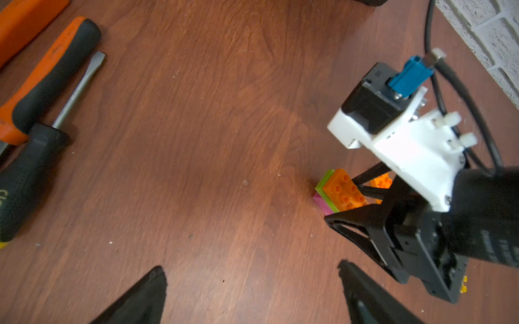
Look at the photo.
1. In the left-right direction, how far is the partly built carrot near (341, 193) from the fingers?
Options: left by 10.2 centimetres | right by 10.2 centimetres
right by 10.2 centimetres
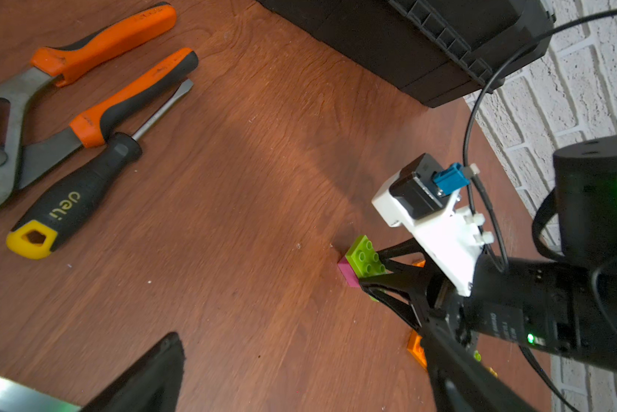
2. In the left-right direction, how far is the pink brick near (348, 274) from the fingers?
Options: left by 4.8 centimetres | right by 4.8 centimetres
right by 4.8 centimetres
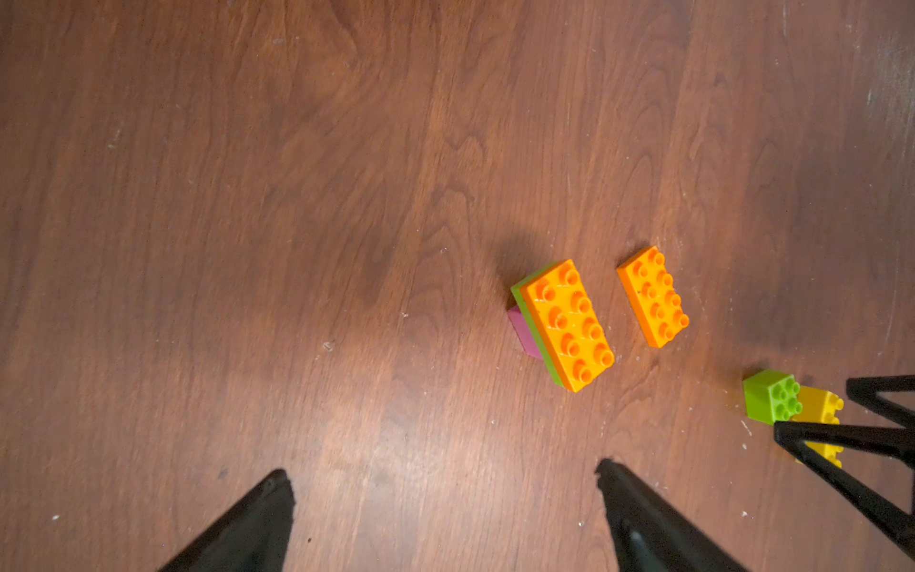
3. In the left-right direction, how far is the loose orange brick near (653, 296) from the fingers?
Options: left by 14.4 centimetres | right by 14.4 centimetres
right by 14.4 centimetres
